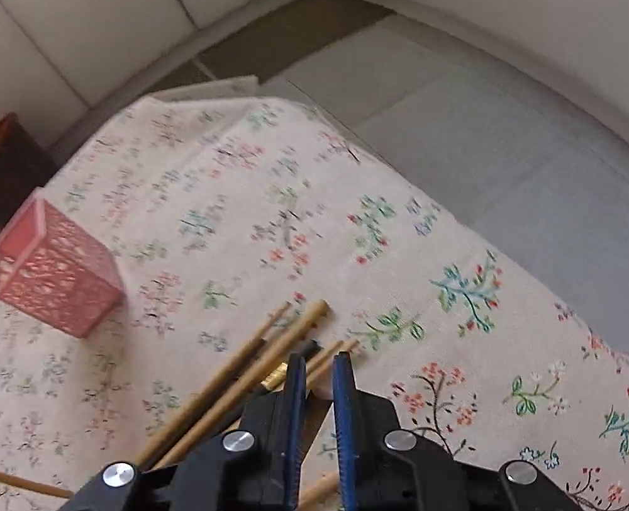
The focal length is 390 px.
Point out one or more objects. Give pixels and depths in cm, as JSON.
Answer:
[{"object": "chopstick", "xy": [319, 491], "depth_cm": 19.4}, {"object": "basket", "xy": [52, 269], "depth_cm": 25.3}]

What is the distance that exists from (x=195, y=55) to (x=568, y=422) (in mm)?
1299

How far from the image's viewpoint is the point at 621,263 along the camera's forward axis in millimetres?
432

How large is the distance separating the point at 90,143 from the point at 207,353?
37.7cm

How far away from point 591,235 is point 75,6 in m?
1.29

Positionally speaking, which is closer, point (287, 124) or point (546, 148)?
point (287, 124)

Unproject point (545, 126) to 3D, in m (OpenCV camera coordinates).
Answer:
(0.412, -0.236, 0.582)

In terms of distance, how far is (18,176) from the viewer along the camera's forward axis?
765 millimetres

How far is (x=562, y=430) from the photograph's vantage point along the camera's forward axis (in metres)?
0.17

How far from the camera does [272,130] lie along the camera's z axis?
1.174 ft

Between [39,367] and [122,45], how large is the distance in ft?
3.28

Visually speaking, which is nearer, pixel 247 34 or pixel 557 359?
pixel 557 359

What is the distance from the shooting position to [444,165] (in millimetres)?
605

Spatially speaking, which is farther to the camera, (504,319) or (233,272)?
(233,272)

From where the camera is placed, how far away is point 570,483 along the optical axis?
15.1 centimetres

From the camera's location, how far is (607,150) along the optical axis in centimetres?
52.0

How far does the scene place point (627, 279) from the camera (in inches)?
16.48

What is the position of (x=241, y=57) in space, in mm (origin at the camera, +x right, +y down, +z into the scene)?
(-211, -569, 1000)
